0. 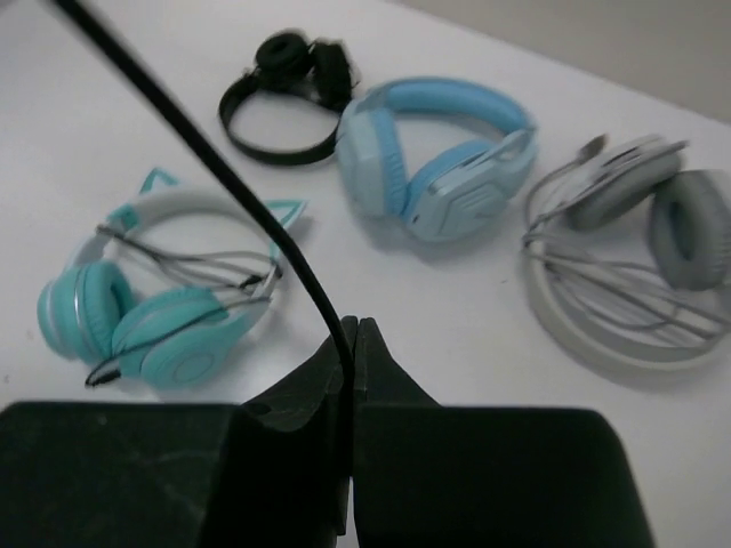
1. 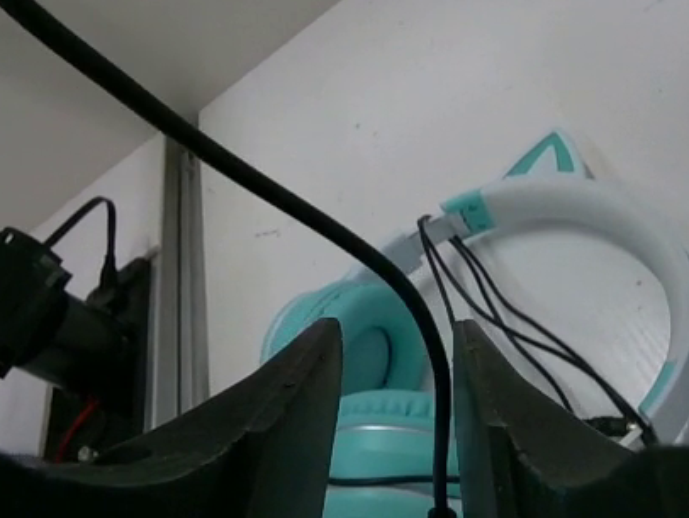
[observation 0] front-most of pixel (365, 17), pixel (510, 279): pixel (510, 279)
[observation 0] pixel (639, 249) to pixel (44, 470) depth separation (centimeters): 43
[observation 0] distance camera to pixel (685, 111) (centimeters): 57
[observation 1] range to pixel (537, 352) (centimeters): 31
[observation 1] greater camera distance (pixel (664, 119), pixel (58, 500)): pixel (664, 119)
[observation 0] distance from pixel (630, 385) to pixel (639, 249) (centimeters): 15
